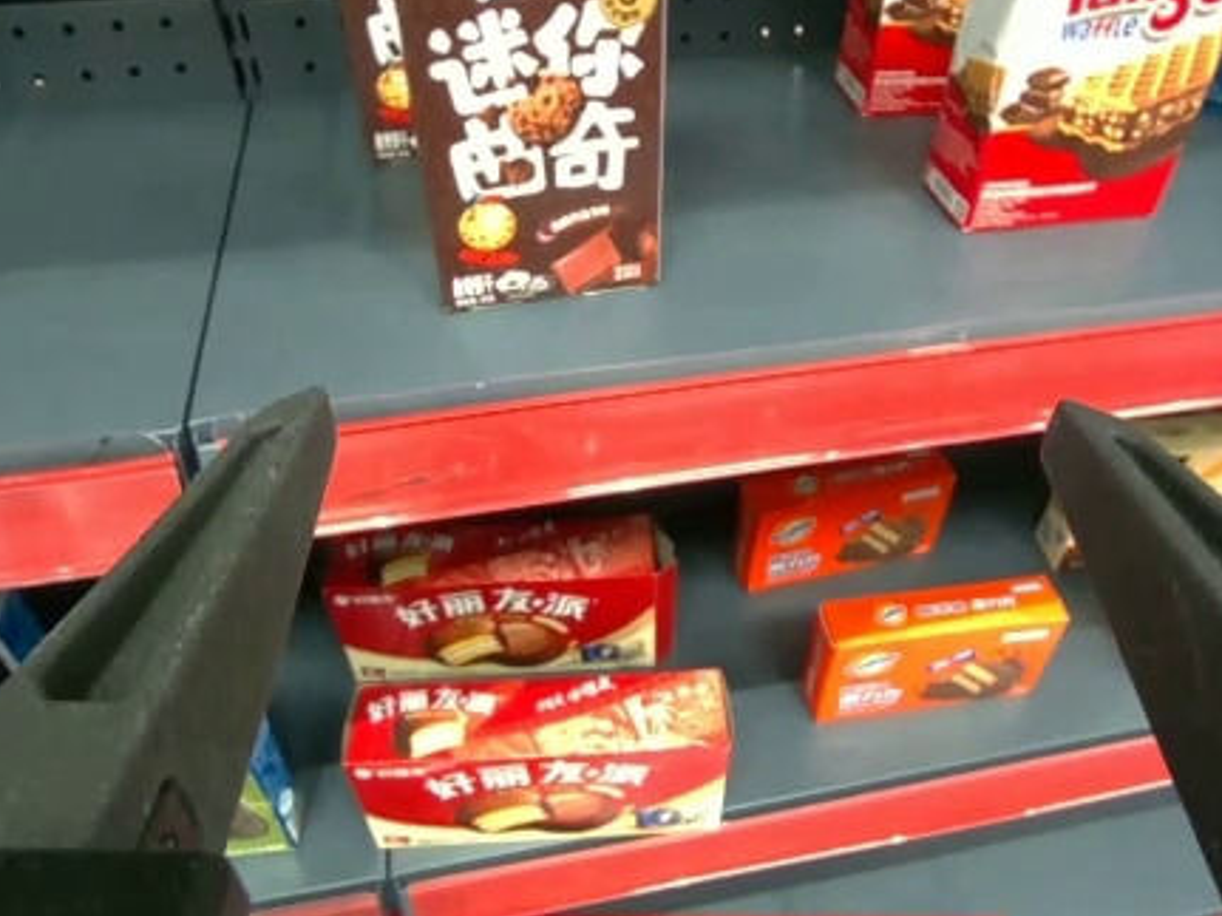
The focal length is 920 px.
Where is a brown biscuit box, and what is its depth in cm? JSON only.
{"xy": [531, 12], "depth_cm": 31.4}
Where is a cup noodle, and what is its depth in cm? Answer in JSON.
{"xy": [1098, 24], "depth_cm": 38.0}
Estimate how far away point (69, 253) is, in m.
0.408
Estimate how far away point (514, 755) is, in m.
0.566
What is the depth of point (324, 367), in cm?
35.2
